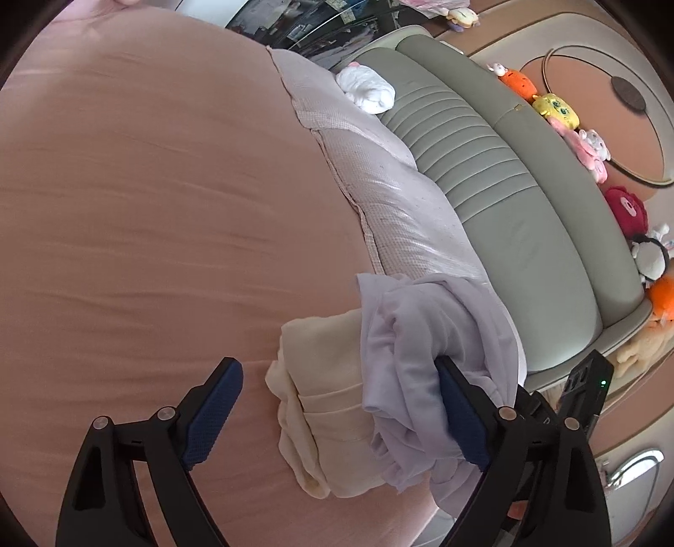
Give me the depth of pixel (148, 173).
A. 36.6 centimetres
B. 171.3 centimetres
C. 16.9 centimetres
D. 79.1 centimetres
C

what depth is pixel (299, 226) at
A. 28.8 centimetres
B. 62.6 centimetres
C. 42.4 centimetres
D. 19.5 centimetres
A

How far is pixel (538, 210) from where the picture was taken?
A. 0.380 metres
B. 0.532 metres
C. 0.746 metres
B

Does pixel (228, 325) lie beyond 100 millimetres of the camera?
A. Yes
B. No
A

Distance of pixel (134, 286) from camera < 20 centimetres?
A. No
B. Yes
B

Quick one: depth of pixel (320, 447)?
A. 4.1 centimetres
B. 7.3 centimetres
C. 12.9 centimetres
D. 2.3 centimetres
C

